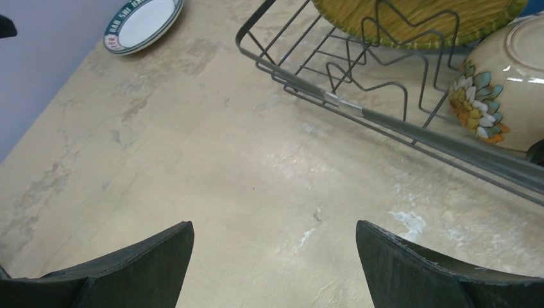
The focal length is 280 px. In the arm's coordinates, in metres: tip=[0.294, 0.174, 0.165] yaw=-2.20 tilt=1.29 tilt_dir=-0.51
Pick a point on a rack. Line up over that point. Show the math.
Rack: at (333, 68)
Where the gripper would land: (331, 268)
Gap right in the picture ≈ 0.033 m
Gap up in the picture ≈ 0.247 m
Picture right, in the arm's axes = (cos(yaw), sin(yaw)) = (cos(-2.20), sin(-2.20)) = (-0.589, -0.808)
Picture up, in the arm's axes = (-sin(yaw), cos(yaw)) = (0.808, -0.589)
Move = gap right · picture right + gap up · picture up = 0.033 · (-0.589, -0.808) + 0.247 · (0.808, -0.589) = (0.180, -0.172) m
Goal = tip + move = (0.294, 0.174) + (0.180, -0.172) = (0.474, 0.002) m
Distance to move = √(0.180² + (-0.172)²) = 0.249 m
Already lined up (within 0.02 m)? 0.249 ≥ 0.02, so no
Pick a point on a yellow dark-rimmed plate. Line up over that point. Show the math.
Yellow dark-rimmed plate: at (486, 15)
Where the gripper would land: (331, 268)
Gap right in the picture ≈ 0.177 m
Gap up in the picture ≈ 0.185 m
Picture right, in the arm's axes = (cos(yaw), sin(yaw)) = (cos(-2.20), sin(-2.20)) = (-0.589, -0.808)
Picture up, in the arm's axes = (-sin(yaw), cos(yaw)) = (0.808, -0.589)
Move = gap right · picture right + gap up · picture up = 0.177 · (-0.589, -0.808) + 0.185 · (0.808, -0.589) = (0.045, -0.252) m
Goal = tip + move = (0.294, 0.174) + (0.045, -0.252) = (0.339, -0.078) m
Distance to move = √(0.045² + (-0.252)²) = 0.256 m
Already lined up (within 0.02 m)? 0.256 ≥ 0.02, so no
